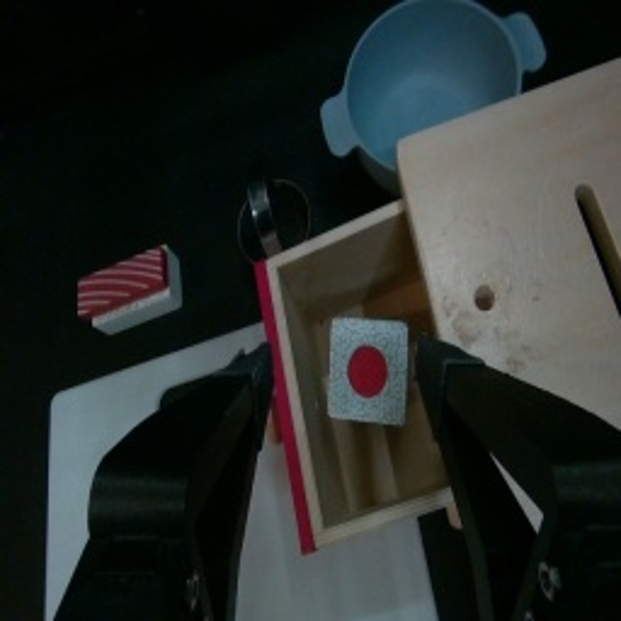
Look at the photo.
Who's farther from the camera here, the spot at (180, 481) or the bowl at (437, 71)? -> The bowl at (437, 71)
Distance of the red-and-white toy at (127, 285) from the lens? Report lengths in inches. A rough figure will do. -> Around 12 in
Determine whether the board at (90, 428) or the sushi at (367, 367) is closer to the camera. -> The sushi
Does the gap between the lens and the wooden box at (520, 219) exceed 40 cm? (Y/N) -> N
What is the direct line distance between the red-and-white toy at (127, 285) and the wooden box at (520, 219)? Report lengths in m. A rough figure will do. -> Around 0.29 m
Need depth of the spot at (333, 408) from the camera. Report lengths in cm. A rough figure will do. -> Around 19 cm
